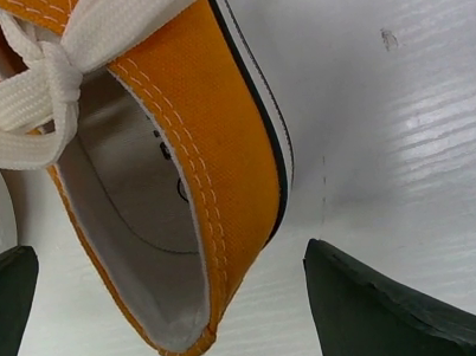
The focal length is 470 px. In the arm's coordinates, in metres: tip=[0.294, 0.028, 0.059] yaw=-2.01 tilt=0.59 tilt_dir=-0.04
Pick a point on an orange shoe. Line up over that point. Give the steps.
Orange shoe: pixel (69, 2)
Going straight down, the gripper lands at: (169, 253)
Offset right in the picture: about -0.010 m
Offset up in the picture: about 0.073 m
Picture right, in the arm's axes = (cos(yaw), sin(yaw)) = (cos(-2.01), sin(-2.01)) = (-0.425, -0.905)
Picture up, in the arm's axes = (-sin(yaw), cos(yaw)) = (0.905, -0.425)
Move = offset right * picture right + offset up * picture up = -0.010 * (-0.425, -0.905) + 0.073 * (0.905, -0.425) = (0.070, -0.022) m
Goal = tip + move = (0.294, 0.028) + (0.070, -0.022) = (0.364, 0.006) m
Length of the move = sqrt(0.070^2 + (-0.022)^2) = 0.073 m
Lined up before moving (within 0.02 m)? 0.073 >= 0.02, so no
